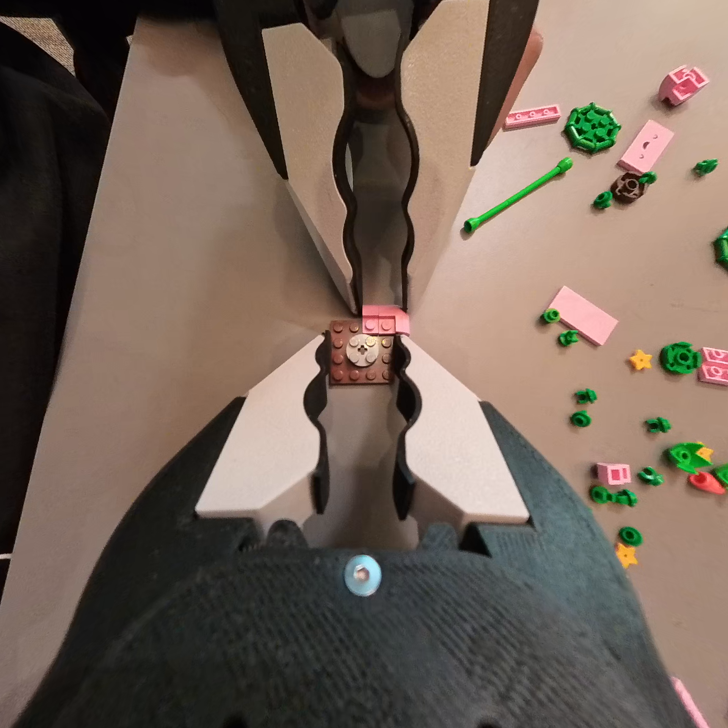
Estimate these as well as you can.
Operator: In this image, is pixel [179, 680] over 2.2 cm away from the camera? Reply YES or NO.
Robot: YES
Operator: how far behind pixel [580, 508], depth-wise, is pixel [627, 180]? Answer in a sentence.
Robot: Along the optical axis, pixel [627, 180] lies beyond pixel [580, 508] by 10.2 cm.
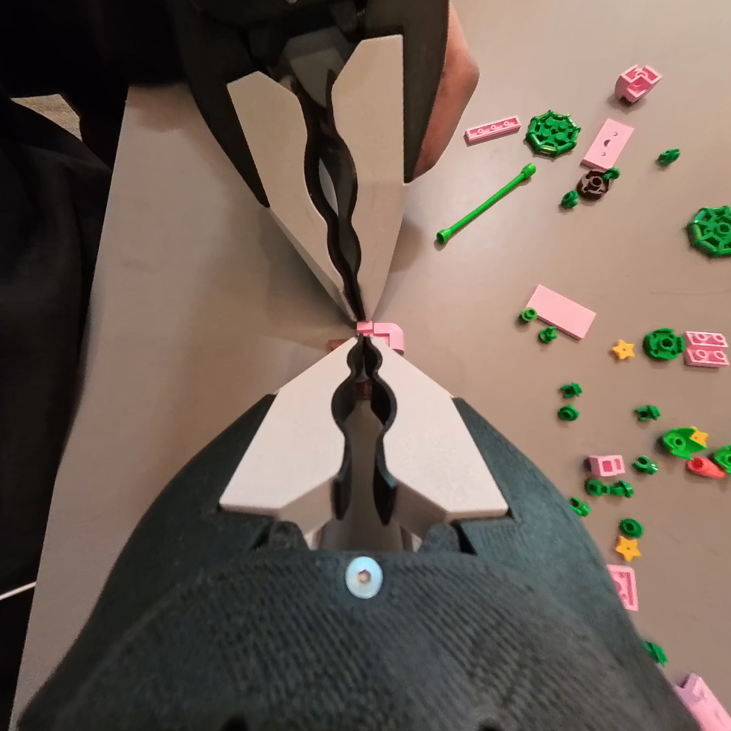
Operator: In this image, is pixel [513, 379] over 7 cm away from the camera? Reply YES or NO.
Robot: YES
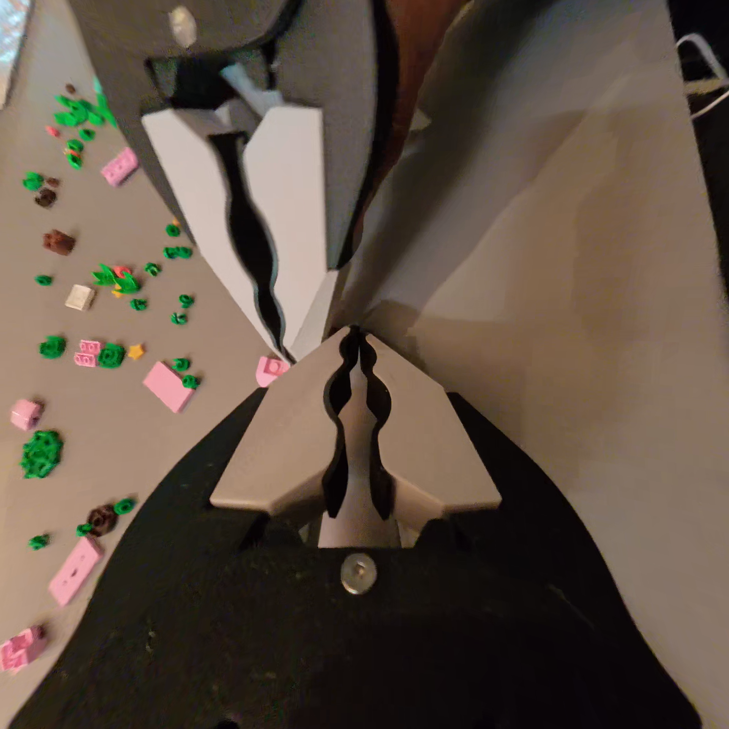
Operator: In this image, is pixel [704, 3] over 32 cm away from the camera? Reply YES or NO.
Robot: NO
